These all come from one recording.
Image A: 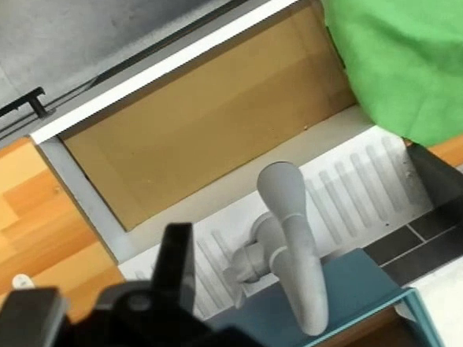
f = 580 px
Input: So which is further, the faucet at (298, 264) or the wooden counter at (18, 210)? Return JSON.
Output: {"answer": "wooden counter"}
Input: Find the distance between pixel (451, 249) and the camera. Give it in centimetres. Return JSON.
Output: {"answer_cm": 54.8}
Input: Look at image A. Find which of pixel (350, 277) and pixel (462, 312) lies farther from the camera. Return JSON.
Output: {"answer": "pixel (462, 312)"}
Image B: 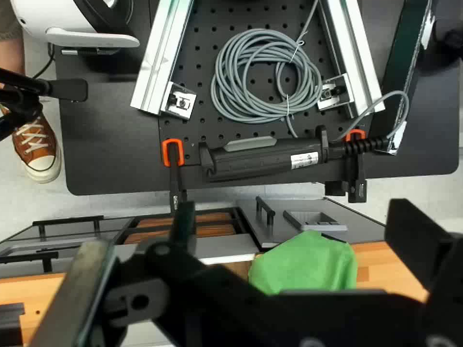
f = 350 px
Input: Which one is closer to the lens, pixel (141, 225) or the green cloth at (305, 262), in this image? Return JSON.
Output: {"answer": "green cloth at (305, 262)"}
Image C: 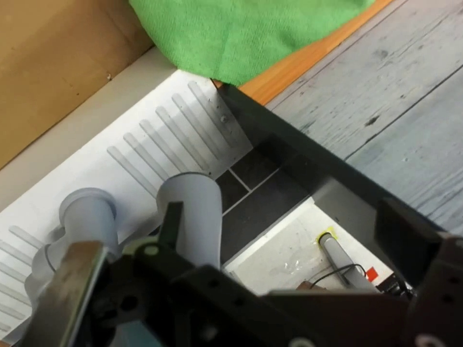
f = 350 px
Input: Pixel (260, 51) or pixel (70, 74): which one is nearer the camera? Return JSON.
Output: {"answer": "pixel (260, 51)"}
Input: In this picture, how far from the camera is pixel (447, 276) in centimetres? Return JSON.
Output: {"answer_cm": 9.4}
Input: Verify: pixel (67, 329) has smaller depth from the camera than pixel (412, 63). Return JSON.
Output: {"answer": true}
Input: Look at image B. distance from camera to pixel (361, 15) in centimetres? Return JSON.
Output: {"answer_cm": 60.0}
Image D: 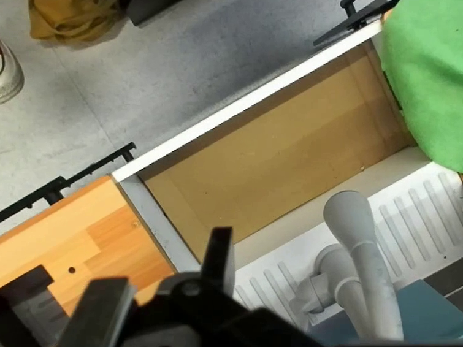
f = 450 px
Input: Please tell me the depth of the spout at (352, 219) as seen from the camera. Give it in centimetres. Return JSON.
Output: {"answer_cm": 32.7}
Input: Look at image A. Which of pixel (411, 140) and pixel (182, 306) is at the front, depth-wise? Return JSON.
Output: {"answer": "pixel (182, 306)"}
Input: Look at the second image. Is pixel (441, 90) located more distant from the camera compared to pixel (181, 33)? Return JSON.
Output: {"answer": true}
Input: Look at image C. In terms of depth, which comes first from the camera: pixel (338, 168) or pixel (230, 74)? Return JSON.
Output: {"answer": "pixel (338, 168)"}
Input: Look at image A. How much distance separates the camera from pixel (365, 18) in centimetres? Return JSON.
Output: {"answer_cm": 53.9}
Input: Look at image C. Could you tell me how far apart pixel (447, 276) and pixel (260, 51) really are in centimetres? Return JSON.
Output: {"answer_cm": 26.3}
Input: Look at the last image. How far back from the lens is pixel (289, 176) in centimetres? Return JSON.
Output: {"answer_cm": 58.8}
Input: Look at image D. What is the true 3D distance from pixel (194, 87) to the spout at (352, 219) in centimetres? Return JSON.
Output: {"answer_cm": 76.3}
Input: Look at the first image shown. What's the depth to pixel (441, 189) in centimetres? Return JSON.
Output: {"answer_cm": 56.6}
